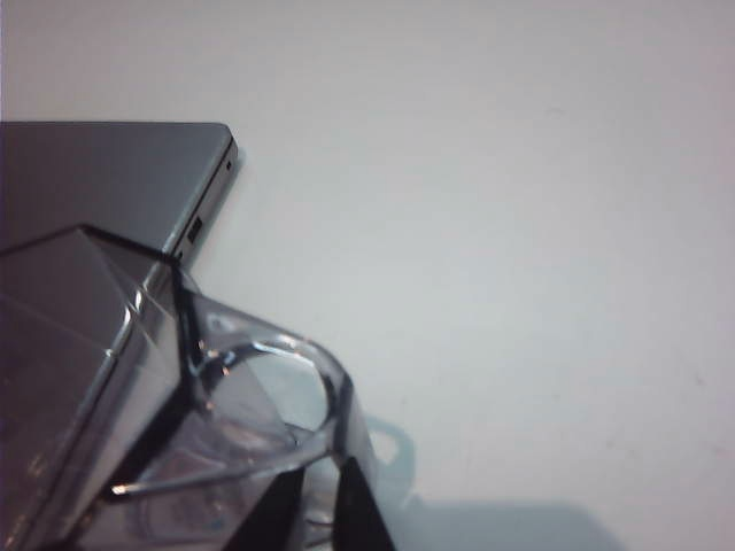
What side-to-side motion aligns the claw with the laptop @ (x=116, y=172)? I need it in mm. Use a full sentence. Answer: The lateral offset of the laptop @ (x=116, y=172) from the gripper fingertips is 129 mm left.
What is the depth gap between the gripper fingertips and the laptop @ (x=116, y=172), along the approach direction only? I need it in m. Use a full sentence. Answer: The forward offset of the laptop @ (x=116, y=172) from the gripper's fingertips along the approach axis is 0.196 m.
